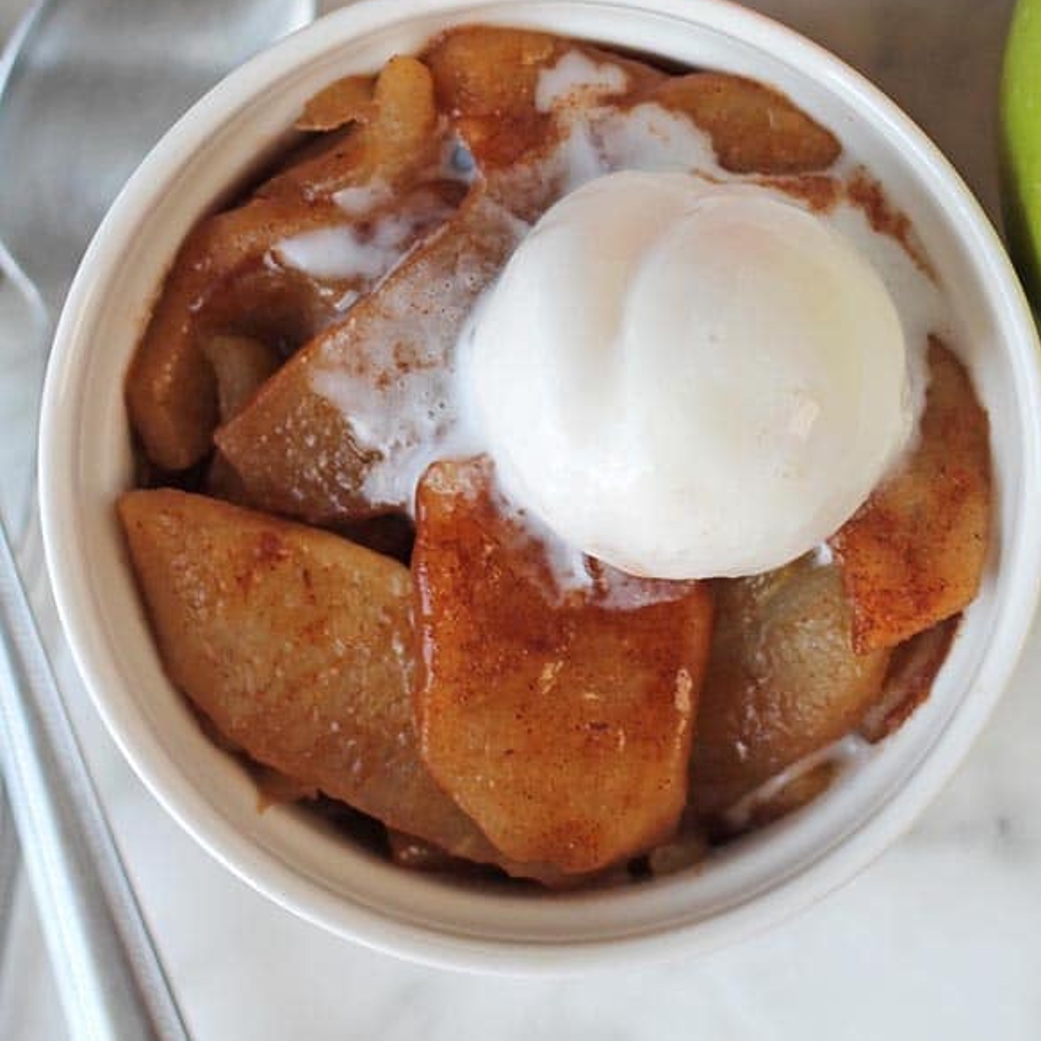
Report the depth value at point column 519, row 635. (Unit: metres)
0.260
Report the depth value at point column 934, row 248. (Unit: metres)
0.272
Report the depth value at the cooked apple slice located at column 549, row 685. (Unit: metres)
0.259
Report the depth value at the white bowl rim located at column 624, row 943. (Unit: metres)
0.261
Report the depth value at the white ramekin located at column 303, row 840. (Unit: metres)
0.265
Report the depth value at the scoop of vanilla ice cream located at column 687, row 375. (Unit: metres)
0.253
